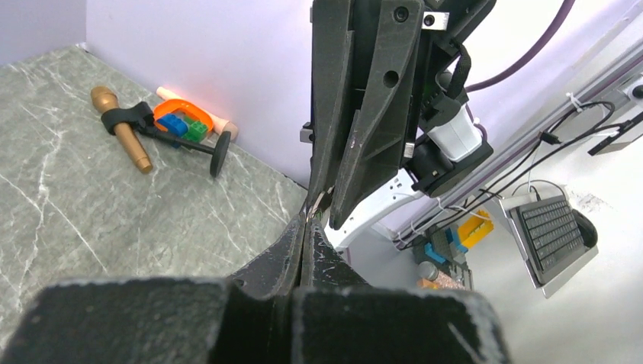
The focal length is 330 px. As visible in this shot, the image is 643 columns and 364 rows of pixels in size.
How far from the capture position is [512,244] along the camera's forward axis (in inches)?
42.58

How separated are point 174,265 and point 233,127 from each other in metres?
0.400

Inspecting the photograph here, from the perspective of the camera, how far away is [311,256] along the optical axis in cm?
9.6

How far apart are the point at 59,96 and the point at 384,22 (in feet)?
2.654

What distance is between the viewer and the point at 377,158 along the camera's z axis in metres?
0.199

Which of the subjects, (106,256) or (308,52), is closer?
(106,256)

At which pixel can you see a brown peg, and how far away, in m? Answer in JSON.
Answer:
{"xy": [120, 128], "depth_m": 0.690}

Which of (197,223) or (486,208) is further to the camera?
(486,208)

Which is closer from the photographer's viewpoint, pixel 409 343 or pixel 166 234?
pixel 409 343

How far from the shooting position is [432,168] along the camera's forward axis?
0.531 meters

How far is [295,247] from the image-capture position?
104mm

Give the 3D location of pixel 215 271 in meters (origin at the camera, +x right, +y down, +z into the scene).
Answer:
(-0.204, 0.172, 0.632)

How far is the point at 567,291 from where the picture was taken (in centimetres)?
116.1

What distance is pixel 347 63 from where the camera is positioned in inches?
6.78

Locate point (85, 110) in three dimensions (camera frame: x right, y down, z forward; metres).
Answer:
(-0.516, -0.157, 0.713)

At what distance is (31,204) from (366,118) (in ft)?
2.092

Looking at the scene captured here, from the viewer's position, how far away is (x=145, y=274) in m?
0.565

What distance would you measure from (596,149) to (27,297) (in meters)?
0.890
